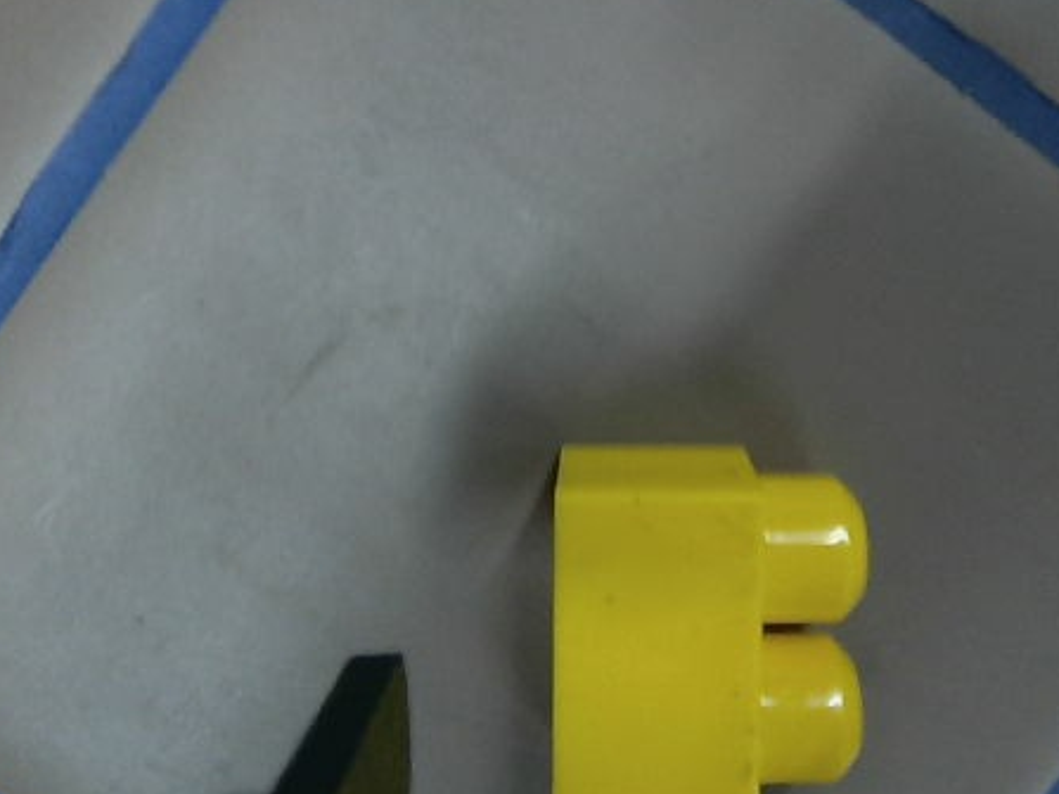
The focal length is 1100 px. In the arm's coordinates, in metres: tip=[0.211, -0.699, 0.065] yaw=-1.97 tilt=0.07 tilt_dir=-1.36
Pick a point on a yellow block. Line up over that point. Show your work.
Yellow block: at (688, 548)
Where the gripper would land: (728, 595)
Offset right in the picture ≈ -0.007 m
Offset up in the picture ≈ 0.008 m
Picture right, in the arm's axes = (cos(yaw), sin(yaw)) = (cos(-1.97), sin(-1.97)) = (-0.389, -0.921)
Picture up, in the arm's axes = (-sin(yaw), cos(yaw)) = (0.921, -0.389)
Move = offset right × picture right + offset up × picture up = -0.007 × (-0.389, -0.921) + 0.008 × (0.921, -0.389) = (0.010, 0.003) m
New position = tip + move = (0.211, -0.699) + (0.010, 0.003) = (0.221, -0.696) m
Distance to move = √(0.010² + 0.003²) = 0.010 m
Lined up already (within 0.02 m)? 0.010 < 0.02, so yes
